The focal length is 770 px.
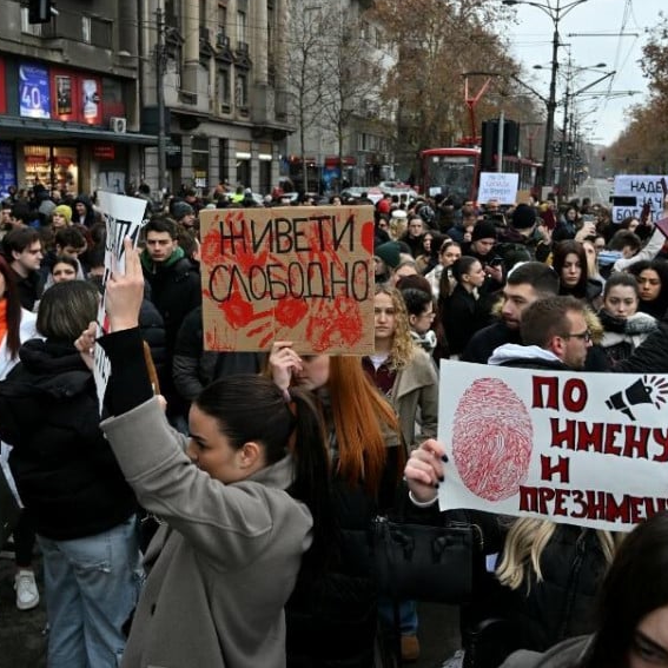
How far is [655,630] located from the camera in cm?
125

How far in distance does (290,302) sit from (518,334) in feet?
6.02

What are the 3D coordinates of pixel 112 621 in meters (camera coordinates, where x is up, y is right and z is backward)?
(-1.08, -0.83, -2.90)

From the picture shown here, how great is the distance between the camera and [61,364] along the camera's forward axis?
2738 mm

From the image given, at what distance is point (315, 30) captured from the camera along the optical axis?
154 feet

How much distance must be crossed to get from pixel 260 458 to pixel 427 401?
6.32 ft

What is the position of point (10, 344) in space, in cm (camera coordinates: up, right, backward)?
(-5, -167, -398)

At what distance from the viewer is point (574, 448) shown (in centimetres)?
199

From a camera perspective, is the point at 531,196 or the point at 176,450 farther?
the point at 531,196

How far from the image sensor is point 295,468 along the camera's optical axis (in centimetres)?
220

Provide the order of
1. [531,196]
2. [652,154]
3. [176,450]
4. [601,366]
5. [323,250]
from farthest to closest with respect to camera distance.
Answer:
[652,154], [531,196], [601,366], [323,250], [176,450]

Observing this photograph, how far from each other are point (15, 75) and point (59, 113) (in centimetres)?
232

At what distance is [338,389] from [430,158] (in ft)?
83.0

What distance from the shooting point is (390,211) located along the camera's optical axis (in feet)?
52.6

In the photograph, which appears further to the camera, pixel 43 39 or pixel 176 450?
pixel 43 39

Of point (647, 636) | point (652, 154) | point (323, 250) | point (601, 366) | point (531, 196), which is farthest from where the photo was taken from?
point (652, 154)

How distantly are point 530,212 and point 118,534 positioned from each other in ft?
26.4

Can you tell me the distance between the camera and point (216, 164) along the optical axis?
37868mm

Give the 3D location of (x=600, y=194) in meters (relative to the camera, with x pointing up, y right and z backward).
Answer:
(10.18, 19.49, -56.11)

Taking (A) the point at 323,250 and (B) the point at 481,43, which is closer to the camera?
(A) the point at 323,250

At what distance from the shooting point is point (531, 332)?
311 centimetres

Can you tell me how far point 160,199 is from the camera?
19687 mm

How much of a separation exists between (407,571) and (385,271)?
436cm
